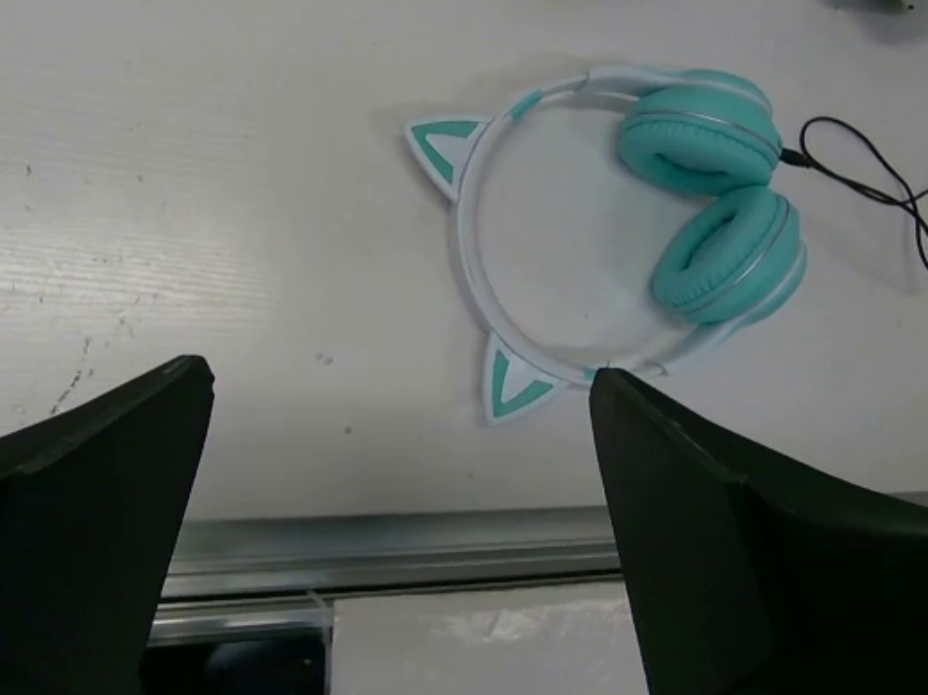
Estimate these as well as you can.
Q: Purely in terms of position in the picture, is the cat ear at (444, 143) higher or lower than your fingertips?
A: In the picture, the cat ear at (444, 143) appears higher than the fingertips.
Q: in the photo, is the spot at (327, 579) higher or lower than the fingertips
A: The spot at (327, 579) is lower in the photo.
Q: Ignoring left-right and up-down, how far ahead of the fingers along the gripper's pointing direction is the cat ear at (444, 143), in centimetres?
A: Close to 22.6 centimetres.
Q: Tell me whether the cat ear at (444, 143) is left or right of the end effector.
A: Going by the photo, right.
